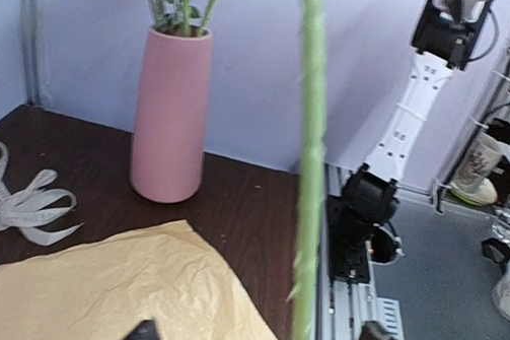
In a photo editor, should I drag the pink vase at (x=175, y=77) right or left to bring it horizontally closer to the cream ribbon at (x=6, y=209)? Left
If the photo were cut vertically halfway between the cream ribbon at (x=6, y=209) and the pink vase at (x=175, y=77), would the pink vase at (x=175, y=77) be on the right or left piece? Right
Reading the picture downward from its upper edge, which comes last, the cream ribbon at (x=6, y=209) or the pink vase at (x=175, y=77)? The cream ribbon
